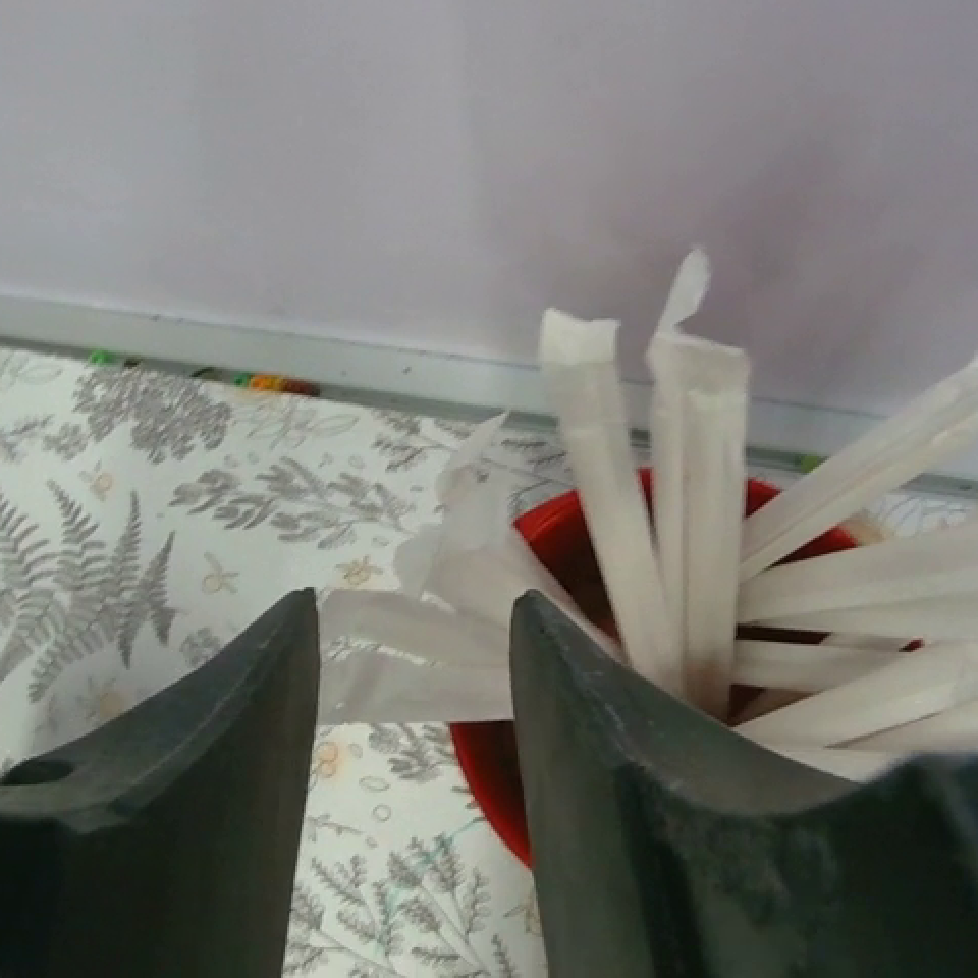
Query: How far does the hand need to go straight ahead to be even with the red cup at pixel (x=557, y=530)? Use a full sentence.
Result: The along-axis distance from the fingertips to the red cup at pixel (x=557, y=530) works out to 5.0 centimetres.
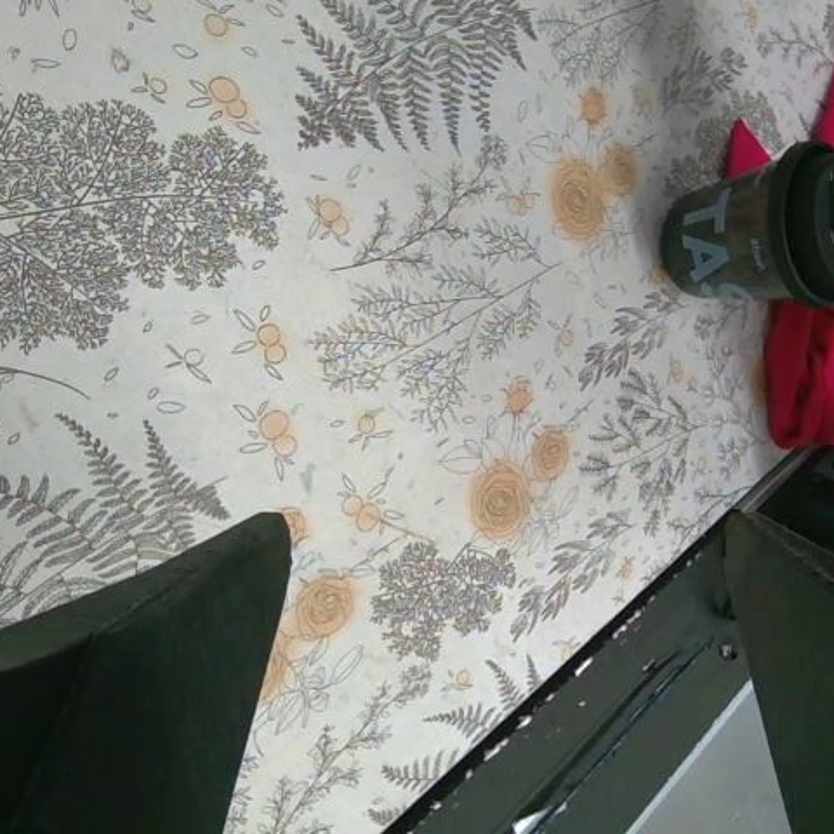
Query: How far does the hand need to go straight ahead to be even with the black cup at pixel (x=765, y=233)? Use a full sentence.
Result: The along-axis distance from the fingertips to the black cup at pixel (x=765, y=233) works out to 24.6 centimetres.
